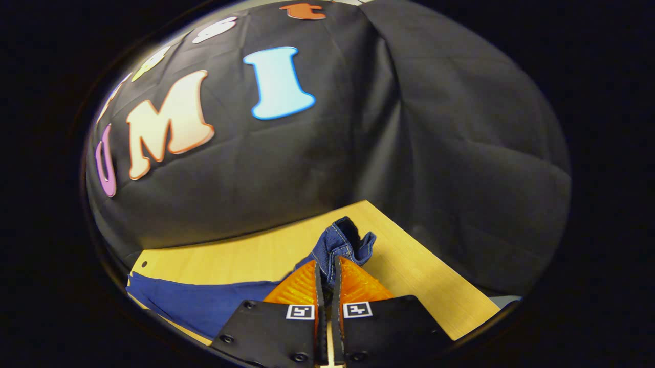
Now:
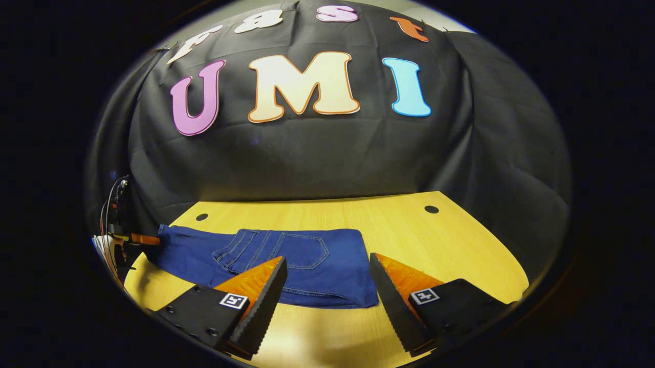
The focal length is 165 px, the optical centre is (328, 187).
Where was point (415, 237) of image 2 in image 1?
hidden
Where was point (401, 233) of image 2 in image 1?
hidden
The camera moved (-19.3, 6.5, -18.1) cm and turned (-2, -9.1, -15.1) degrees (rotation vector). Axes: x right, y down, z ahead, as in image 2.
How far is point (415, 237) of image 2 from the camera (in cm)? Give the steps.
Same point in image 1: hidden, so can't triangulate
Depth ≈ 39.0 cm
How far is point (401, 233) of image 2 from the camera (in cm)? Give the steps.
Same point in image 1: hidden, so can't triangulate
Depth ≈ 41.4 cm
